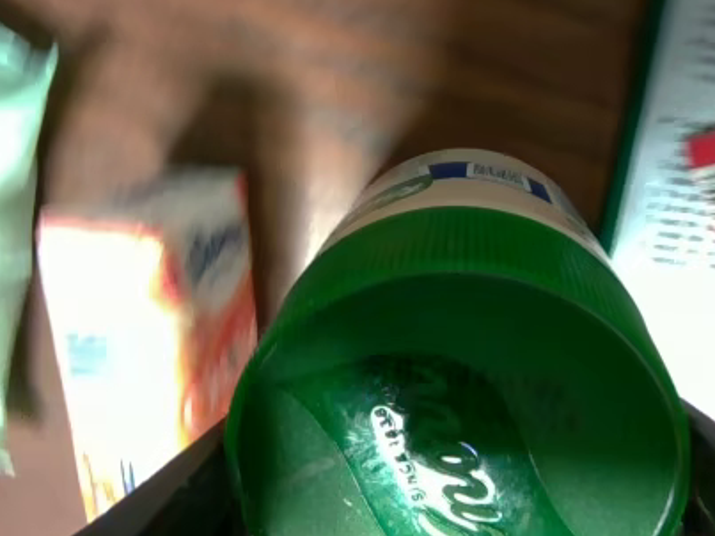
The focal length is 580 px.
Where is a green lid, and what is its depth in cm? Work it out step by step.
Location: (456, 426)
Opposite edges: (238, 386), (671, 386)
Size in the image = 671 - 238 = 433 px
True size ≈ 5.4 cm
Distance from the camera = focal length * true size / size in the image = 580 * 5.4 / 433 = 7.2 cm
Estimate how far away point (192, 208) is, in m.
0.124
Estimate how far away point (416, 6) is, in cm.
14.0
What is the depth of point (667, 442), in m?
0.073
